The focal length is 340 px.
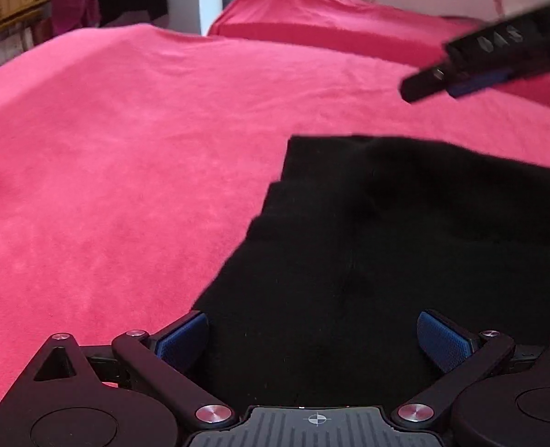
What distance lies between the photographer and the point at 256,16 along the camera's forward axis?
0.940m

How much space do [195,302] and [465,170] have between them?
22.4cm

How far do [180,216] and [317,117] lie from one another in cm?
19.9

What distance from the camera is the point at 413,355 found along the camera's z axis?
0.427 feet

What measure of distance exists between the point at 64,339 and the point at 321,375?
98 mm

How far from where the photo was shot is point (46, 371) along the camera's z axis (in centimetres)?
7.6

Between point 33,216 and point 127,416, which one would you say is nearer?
point 127,416

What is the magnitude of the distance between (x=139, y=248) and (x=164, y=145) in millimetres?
146

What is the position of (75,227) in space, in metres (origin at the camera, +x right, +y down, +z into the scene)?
(-0.151, 0.002, 0.228)

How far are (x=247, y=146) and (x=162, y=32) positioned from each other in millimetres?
380

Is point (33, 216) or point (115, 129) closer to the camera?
point (33, 216)

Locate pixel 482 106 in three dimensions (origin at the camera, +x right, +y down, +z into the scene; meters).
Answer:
(0.283, -0.166, 0.394)

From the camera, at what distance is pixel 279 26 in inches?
35.42

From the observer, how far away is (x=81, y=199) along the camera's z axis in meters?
0.254

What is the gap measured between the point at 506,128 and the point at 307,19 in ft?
2.488

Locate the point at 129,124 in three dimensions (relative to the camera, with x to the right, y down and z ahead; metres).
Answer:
(-0.168, -0.112, 0.357)

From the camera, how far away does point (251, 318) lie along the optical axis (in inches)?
6.28

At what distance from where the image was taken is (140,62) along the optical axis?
1.472 ft

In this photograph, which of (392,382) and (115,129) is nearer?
(392,382)

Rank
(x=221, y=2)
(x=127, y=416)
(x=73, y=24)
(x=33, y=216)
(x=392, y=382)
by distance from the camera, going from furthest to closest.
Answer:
(x=221, y=2) → (x=73, y=24) → (x=33, y=216) → (x=392, y=382) → (x=127, y=416)

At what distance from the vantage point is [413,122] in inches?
13.99

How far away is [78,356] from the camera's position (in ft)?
0.262

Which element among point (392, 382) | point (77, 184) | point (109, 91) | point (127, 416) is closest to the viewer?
point (127, 416)
